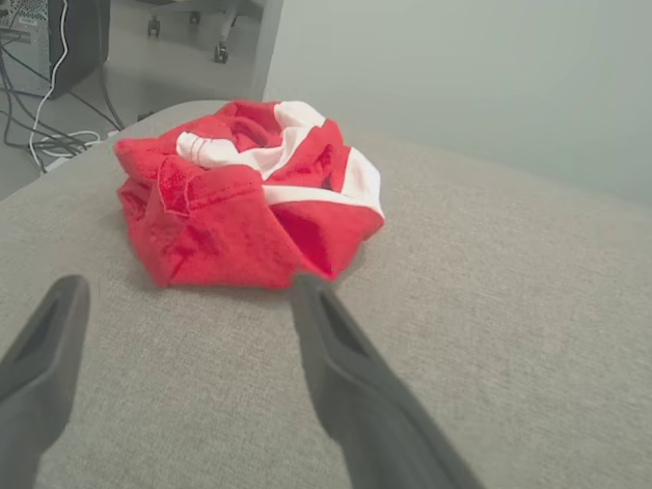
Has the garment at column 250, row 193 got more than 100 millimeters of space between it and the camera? Yes
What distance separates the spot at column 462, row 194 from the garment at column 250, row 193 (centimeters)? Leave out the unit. 22.6
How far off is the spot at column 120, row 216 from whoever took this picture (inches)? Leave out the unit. 12.3
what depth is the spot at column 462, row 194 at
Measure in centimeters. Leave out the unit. 43.9
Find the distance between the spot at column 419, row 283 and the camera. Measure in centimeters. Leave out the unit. 31.9
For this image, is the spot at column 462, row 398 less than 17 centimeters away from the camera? No
